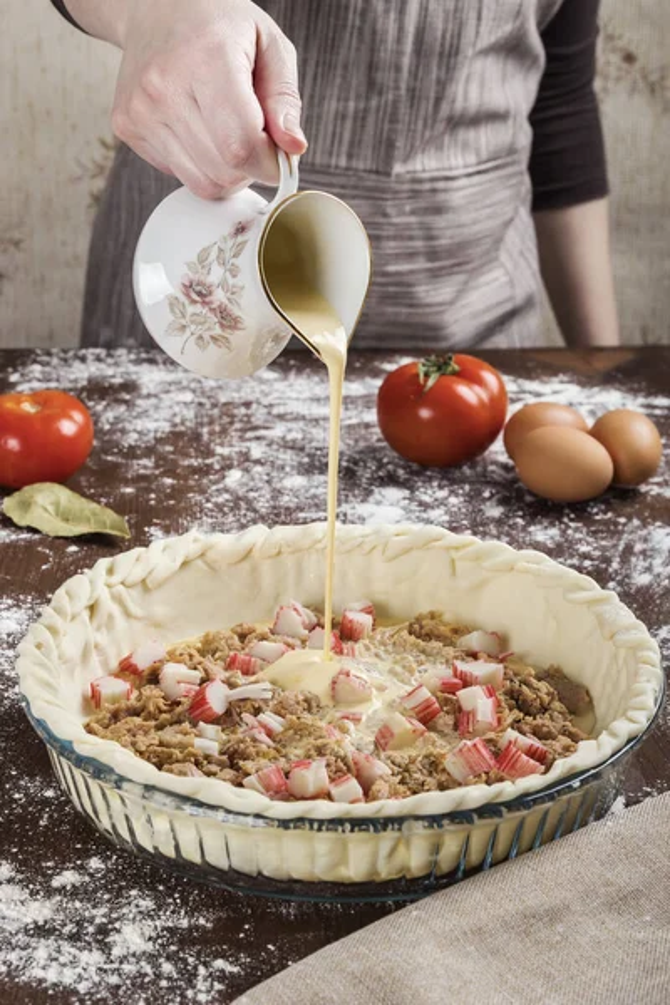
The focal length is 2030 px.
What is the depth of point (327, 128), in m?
1.395
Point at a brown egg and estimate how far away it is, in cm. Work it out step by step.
Position in the image: (563, 464)
Opposite edges: (516, 453), (610, 476)
Size in the image = √((610 − 516)² + (476 − 453)²) = 97 px
Real size ≈ 5.4 cm
Depth = focal length × real size ÷ size in the image = 2030 × 5.4 ÷ 97 = 113.0 cm
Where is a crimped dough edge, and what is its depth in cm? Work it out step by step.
Position in the image: (298, 543)
Opposite edges: (22, 644), (655, 659)
Size in the image = √((655 − 22)² + (659 − 644)²) = 633 px
Real size ≈ 28.7 cm
Depth = focal length × real size ÷ size in the image = 2030 × 28.7 ÷ 633 = 92.0 cm
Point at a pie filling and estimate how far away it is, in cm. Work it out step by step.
Position in the image: (342, 707)
Opposite edges: (91, 697), (588, 712)
Size in the image = √((588 − 91)² + (712 − 697)²) = 497 px
Real size ≈ 21.6 cm
Depth = focal length × real size ÷ size in the image = 2030 × 21.6 ÷ 497 = 88.2 cm
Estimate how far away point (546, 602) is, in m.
0.948
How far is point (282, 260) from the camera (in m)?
0.940
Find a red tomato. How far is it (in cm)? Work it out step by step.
Position in the image: (443, 409)
Opposite edges: (379, 422), (506, 396)
Size in the image = √((506 − 379)² + (422 − 396)²) = 130 px
Real size ≈ 7.7 cm
Depth = focal length × real size ÷ size in the image = 2030 × 7.7 ÷ 130 = 120.2 cm
